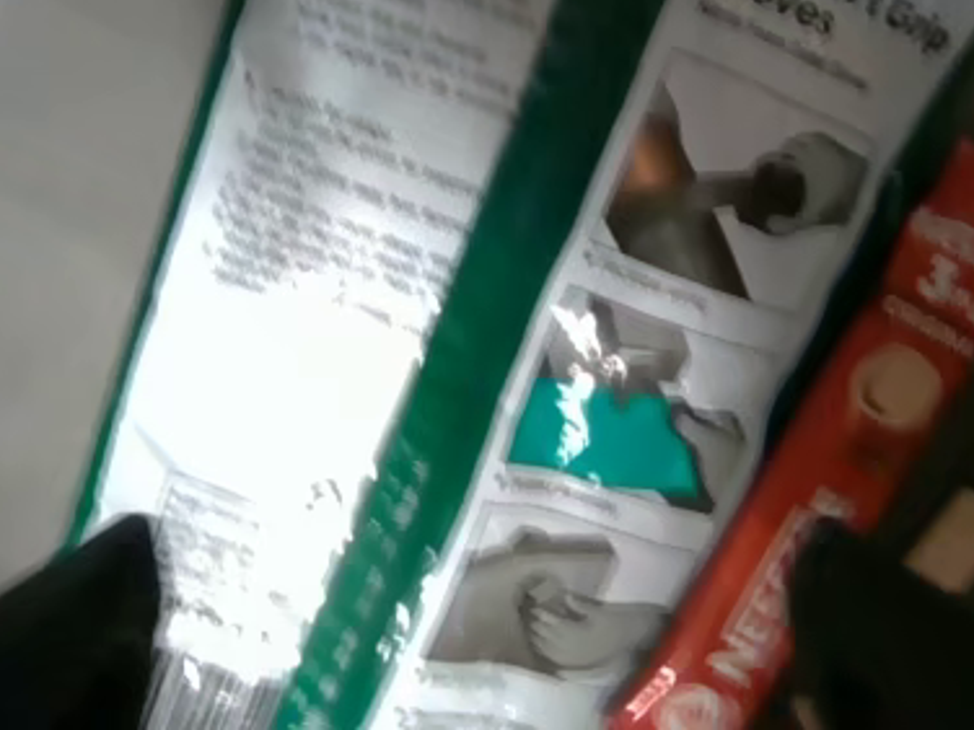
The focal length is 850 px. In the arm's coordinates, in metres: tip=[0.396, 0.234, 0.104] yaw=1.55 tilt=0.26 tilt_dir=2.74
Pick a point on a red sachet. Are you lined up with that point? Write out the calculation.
Red sachet: at (853, 449)
Where the gripper would land: (427, 350)
Error right in the image: about 0.090 m
Error up in the image: about -0.022 m
Image right, in the arm's axes = (cos(yaw), sin(yaw)) = (cos(1.55), sin(1.55)) = (0.021, 1.000)
Image up, in the arm's axes = (-sin(yaw), cos(yaw)) = (-1.000, 0.021)
Move = error right * image right + error up * image up = 0.090 * (0.021, 1.000) + (-0.022) * (-1.000, 0.021) = (0.024, 0.090) m
Target = tip + move = (0.396, 0.234) + (0.024, 0.090) = (0.420, 0.324) m
Length of the move = sqrt(0.024^2 + 0.090^2) = 0.093 m
Lined up (within 0.02 m)? 0.093 >= 0.02, so no
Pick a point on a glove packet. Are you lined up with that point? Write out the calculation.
Glove packet: at (672, 291)
Where the gripper would land: (427, 350)
Error right in the image: about 0.048 m
Error up in the image: about 0.013 m
Image right, in the arm's axes = (cos(yaw), sin(yaw)) = (cos(1.55), sin(1.55)) = (0.021, 1.000)
Image up, in the arm's axes = (-sin(yaw), cos(yaw)) = (-1.000, 0.021)
Move = error right * image right + error up * image up = 0.048 * (0.021, 1.000) + 0.013 * (-1.000, 0.021) = (-0.012, 0.048) m
Target = tip + move = (0.396, 0.234) + (-0.012, 0.048) = (0.384, 0.282) m
Length of the move = sqrt((-0.012)^2 + 0.048^2) = 0.049 m
Lined up (within 0.02 m)? 0.049 >= 0.02, so no
